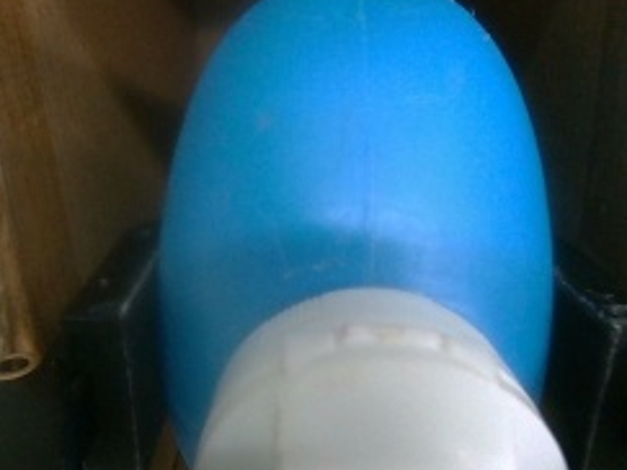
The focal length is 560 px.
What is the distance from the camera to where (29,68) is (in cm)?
8.5

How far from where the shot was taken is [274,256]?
70 mm

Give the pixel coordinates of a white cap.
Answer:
(380, 435)

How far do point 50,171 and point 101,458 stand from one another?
0.046 meters

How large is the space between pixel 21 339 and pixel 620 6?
0.107 m

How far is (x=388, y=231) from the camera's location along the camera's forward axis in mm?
68

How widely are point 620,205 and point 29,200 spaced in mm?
92

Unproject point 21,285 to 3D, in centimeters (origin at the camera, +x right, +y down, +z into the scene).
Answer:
(-3.6, 0.6, 6.6)

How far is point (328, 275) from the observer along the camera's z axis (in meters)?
0.068

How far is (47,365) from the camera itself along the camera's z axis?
0.067 meters

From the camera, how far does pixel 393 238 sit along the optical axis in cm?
6.8

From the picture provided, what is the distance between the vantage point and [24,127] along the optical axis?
0.082 meters

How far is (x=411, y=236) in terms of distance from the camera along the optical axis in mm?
69

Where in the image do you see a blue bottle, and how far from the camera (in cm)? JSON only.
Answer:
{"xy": [354, 151], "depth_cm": 7.0}

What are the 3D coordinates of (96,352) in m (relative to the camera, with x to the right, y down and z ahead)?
(-0.028, 0.015, 0.071)
